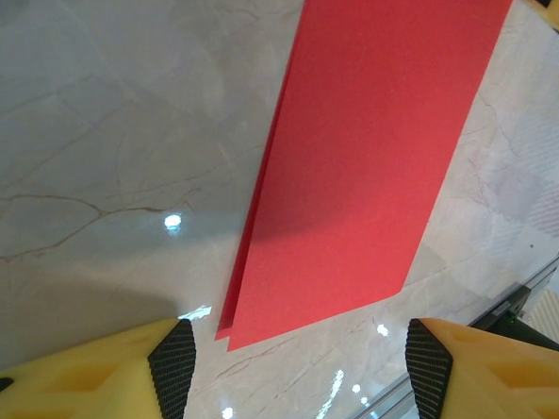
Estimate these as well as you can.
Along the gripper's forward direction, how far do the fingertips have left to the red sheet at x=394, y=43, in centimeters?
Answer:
Measured along the approach axis, the fingertips are short of the red sheet at x=394, y=43 by 4.2 centimeters.
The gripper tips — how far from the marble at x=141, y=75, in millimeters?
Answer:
Measured at the fingertips, my distance to the marble at x=141, y=75 is 69 millimeters.
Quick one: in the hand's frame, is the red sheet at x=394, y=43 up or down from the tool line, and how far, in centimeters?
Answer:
For the arm to point straight at the red sheet at x=394, y=43, its up/down shift in the gripper's frame is 6.6 centimeters up.
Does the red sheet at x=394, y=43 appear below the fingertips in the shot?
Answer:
No.
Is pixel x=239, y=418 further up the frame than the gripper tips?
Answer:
No.
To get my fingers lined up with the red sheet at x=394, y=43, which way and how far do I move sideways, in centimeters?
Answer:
Centering the tool tip on the red sheet at x=394, y=43 calls for a sideways translation of 2.6 centimeters to the right.
